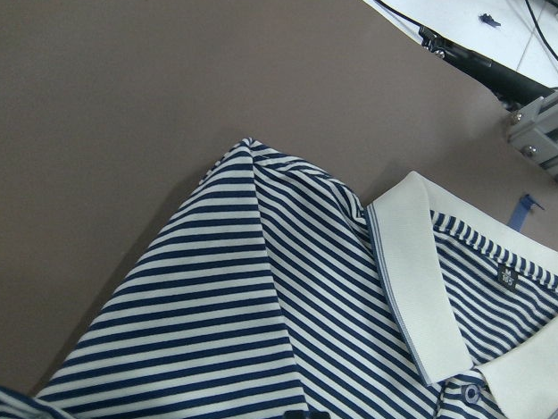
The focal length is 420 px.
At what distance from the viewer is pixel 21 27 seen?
22.3 cm

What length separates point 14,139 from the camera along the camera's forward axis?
204 millimetres

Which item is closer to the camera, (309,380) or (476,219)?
(309,380)

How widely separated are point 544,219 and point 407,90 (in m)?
0.134

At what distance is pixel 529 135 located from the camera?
0.290 metres

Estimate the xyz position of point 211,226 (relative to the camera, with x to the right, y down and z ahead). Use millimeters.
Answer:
(-33, 8, 202)

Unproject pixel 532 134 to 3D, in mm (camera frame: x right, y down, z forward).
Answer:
(176, -52, 288)

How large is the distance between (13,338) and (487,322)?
25.6cm

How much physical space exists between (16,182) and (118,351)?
0.096 m

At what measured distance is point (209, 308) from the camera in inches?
7.49

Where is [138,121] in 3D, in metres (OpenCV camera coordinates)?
(-0.076, -0.048, 0.226)

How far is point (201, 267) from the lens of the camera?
0.195 m

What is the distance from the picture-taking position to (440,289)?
0.242 m

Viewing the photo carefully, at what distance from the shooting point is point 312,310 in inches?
8.70

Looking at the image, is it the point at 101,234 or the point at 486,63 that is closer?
the point at 101,234

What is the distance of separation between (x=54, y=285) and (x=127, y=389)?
2.32 inches

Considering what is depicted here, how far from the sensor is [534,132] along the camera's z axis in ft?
0.940

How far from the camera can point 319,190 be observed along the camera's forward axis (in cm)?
23.4

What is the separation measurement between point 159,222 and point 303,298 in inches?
3.36

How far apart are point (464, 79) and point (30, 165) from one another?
29.3cm

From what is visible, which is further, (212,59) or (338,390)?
(212,59)

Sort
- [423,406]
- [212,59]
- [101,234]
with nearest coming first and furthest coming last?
[101,234] < [423,406] < [212,59]

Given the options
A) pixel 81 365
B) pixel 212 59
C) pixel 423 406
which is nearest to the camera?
pixel 81 365
